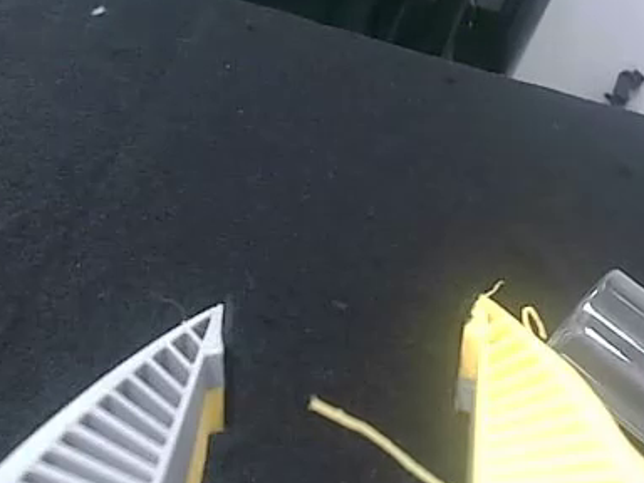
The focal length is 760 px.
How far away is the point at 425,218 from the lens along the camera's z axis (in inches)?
12.92

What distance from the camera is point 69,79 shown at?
328 millimetres

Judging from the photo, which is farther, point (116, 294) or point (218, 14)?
point (218, 14)

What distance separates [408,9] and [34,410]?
81.6 centimetres

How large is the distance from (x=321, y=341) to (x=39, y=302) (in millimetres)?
93

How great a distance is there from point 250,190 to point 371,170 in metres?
0.062

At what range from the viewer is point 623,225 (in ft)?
1.195

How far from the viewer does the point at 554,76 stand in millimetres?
1950

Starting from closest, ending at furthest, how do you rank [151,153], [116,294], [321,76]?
[116,294]
[151,153]
[321,76]

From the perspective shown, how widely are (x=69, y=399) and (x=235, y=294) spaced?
69mm

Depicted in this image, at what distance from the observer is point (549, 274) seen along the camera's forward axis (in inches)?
12.75

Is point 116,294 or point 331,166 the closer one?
point 116,294

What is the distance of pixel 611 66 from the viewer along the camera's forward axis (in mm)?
1851

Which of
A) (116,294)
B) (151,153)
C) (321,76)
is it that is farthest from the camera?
(321,76)

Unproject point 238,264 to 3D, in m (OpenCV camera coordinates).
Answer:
(-0.030, 0.008, 0.279)

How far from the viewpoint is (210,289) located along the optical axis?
0.267 m

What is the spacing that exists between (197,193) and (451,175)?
0.124 meters

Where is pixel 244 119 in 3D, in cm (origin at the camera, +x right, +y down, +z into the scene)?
(-3.5, -5.5, 34.1)

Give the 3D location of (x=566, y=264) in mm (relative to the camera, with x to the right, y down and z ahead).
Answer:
(105, 10, 332)

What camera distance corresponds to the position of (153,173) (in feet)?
0.987

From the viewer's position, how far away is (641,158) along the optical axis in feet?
1.349

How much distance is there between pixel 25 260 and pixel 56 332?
32 millimetres

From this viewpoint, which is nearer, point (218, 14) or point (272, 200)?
point (272, 200)
